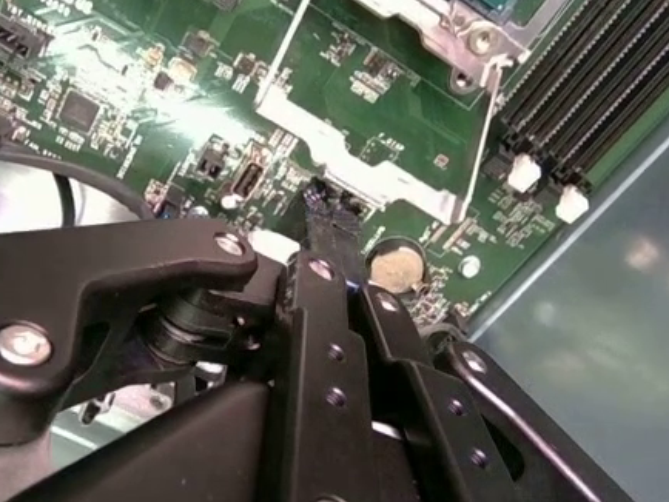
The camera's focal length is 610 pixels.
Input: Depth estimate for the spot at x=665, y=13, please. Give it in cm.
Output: approximately 18.8 cm
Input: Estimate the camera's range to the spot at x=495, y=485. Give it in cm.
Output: approximately 8.4 cm
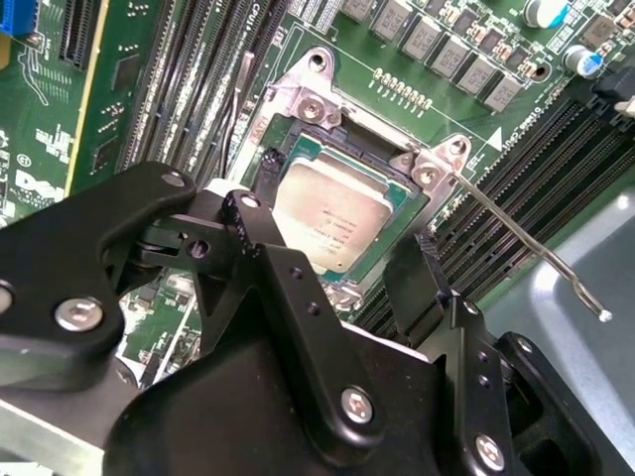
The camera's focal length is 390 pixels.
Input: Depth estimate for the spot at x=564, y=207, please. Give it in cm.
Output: approximately 14.5 cm
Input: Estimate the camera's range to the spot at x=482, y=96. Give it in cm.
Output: approximately 12.3 cm
